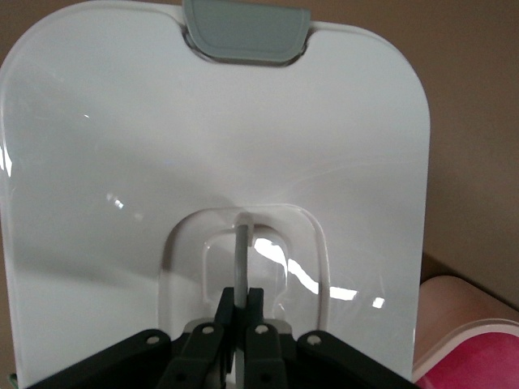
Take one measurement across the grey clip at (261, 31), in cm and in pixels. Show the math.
True size ≈ 5.7 cm
Opposite edges: (188, 28), (307, 34)
Size in pixels = √((307 − 188)² + (34 − 28)²) = 119 px
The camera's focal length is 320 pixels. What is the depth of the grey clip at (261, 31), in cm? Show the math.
Distance = focal length × true size ÷ size in pixels = 320 × 5.7 ÷ 119 = 15.3 cm
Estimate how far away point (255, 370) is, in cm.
8.8
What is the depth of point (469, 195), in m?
0.45
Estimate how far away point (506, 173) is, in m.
0.43
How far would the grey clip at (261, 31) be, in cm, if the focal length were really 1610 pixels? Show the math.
Distance = focal length × true size ÷ size in pixels = 1610 × 5.7 ÷ 119 = 77.1 cm
